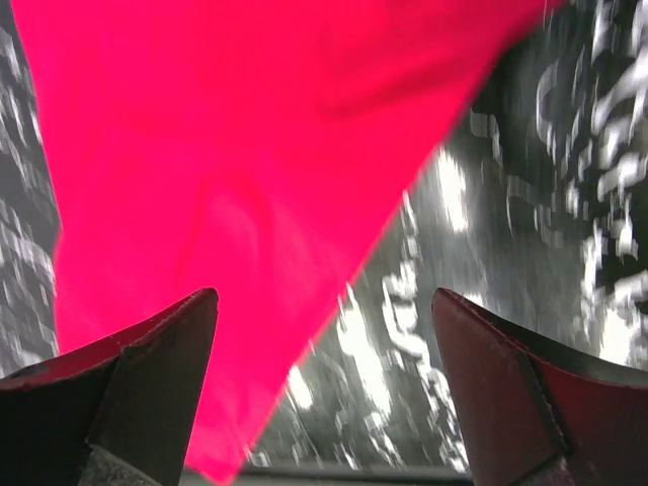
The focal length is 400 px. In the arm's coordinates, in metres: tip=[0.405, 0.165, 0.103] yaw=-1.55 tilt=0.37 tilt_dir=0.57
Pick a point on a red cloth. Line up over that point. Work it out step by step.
Red cloth: pixel (237, 144)
Spot straight below the gripper: (357, 196)
Error right in the picture ≈ -0.066 m
Error up in the picture ≈ 0.029 m
Picture right, in the arm's axes = (cos(yaw), sin(yaw)) = (cos(-1.55), sin(-1.55)) = (0.021, -1.000)
Picture up, in the arm's axes = (-sin(yaw), cos(yaw)) = (1.000, 0.021)
Move = error right · picture right + error up · picture up = -0.066 · (0.021, -1.000) + 0.029 · (1.000, 0.021) = (0.028, 0.067) m
Goal = tip + move = (0.405, 0.165) + (0.028, 0.067) = (0.433, 0.232) m
Distance to move = √(0.028² + 0.067²) = 0.073 m
Lined up before the move (within 0.02 m)? 0.073 ≥ 0.02, so no
